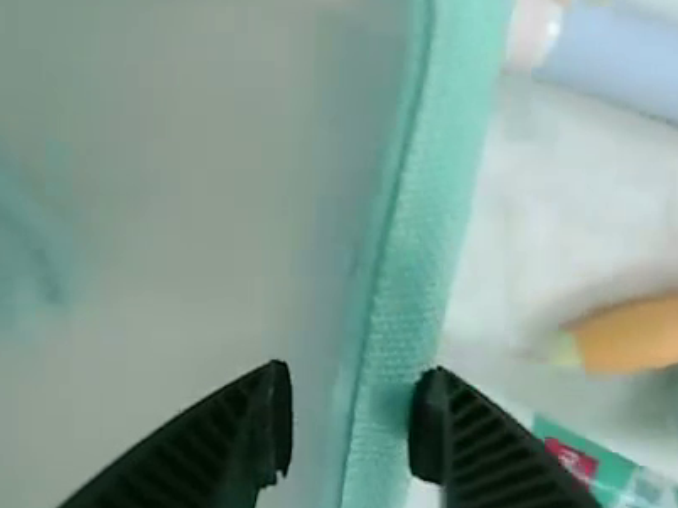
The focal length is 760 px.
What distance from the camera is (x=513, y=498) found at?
100 mm

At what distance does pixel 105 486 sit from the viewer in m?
0.100

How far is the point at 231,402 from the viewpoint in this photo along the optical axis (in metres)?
0.121

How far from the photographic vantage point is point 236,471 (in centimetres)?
10.8

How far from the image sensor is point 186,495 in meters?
0.101

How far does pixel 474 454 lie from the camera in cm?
10.8

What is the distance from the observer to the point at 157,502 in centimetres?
9.9
